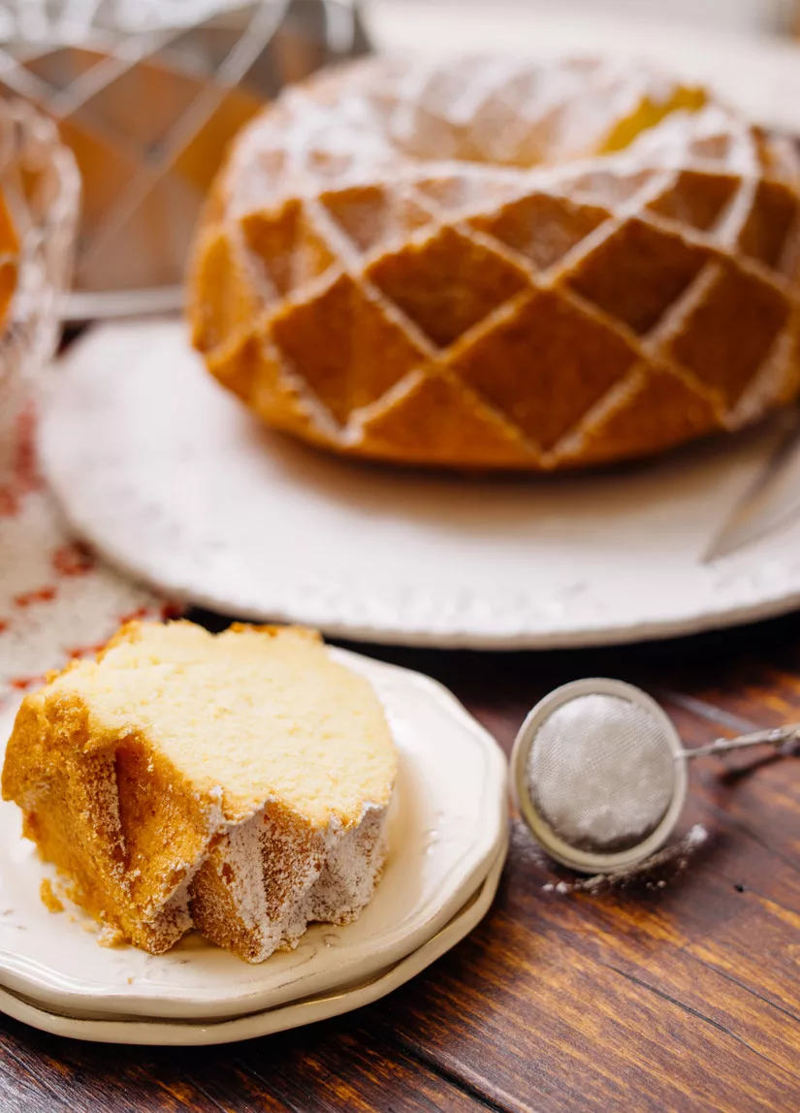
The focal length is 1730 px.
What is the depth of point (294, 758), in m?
0.418
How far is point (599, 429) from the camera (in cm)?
58.6
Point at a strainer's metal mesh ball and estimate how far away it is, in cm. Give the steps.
Pixel: (598, 775)
Opposite edges: (588, 682), (610, 871)
Apparent size = sqrt((610 - 588)^2 + (871 - 682)^2) = 190 px
Actual size ≈ 5.0 cm
Depth = focal length * actual size / apparent size = 1730 * 5.0 / 190 = 45.5 cm
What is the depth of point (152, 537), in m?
0.580
